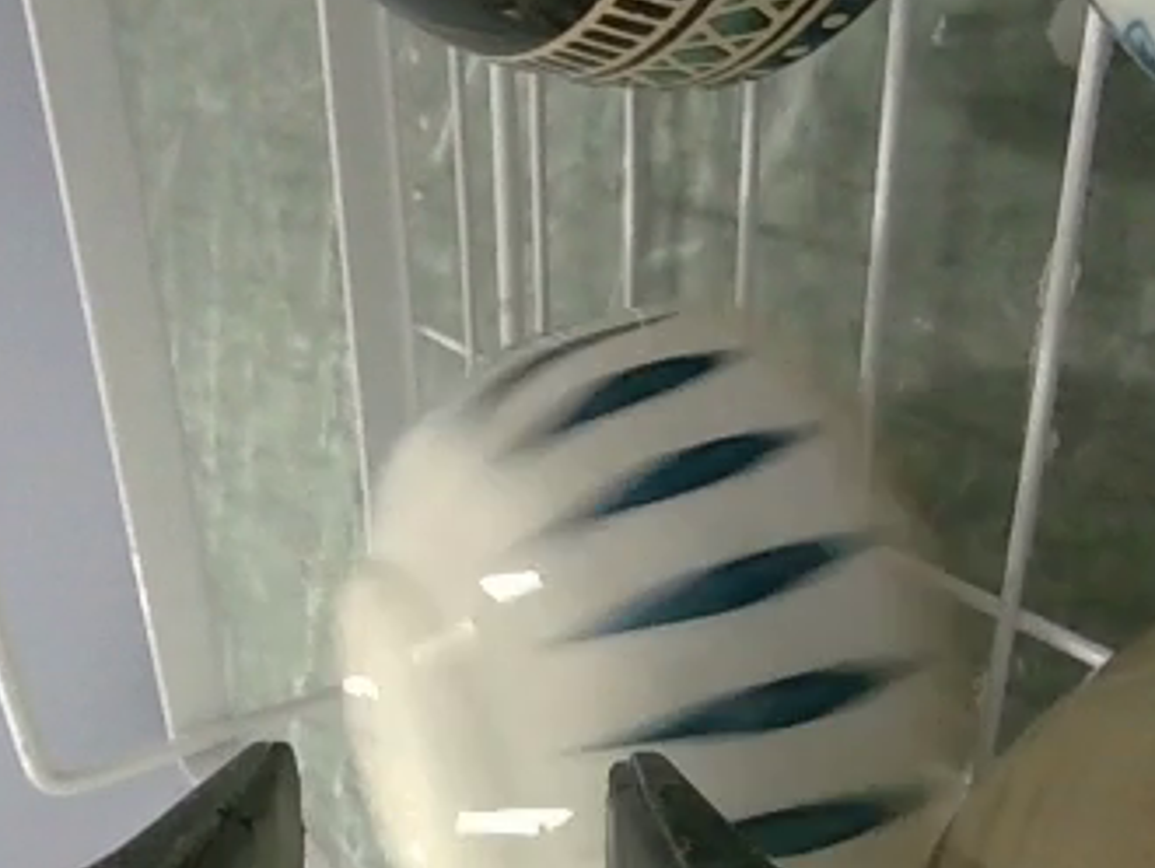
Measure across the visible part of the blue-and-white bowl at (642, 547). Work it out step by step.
Actual span ≈ 8.2 cm
Edges: (362, 775), (913, 548)
Apparent span = sqrt((913 - 362)^2 + (775 - 548)^2) = 596 px
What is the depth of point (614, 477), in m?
0.167
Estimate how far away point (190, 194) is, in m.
0.531
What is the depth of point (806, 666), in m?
0.165
